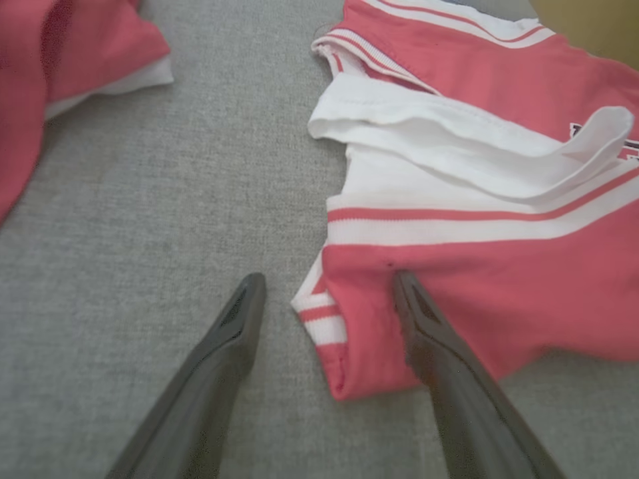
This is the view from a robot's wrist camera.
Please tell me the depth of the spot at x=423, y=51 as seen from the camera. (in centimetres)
19.2cm
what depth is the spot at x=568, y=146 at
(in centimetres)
13.3cm
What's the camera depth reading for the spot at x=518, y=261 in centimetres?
11.3cm
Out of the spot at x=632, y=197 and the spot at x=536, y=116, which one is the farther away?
the spot at x=536, y=116
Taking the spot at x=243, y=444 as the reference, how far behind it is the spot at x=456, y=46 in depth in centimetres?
12.5cm
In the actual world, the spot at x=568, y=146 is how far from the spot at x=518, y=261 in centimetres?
6.1cm
